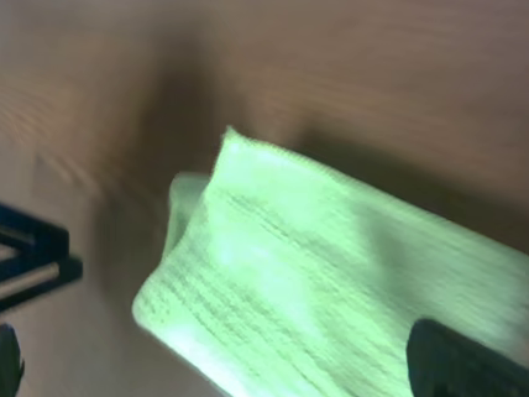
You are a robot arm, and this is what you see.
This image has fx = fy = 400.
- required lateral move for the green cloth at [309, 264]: right
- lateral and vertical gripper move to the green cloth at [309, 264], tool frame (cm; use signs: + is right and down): [4.9, 3.3]
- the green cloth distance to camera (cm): 19.1
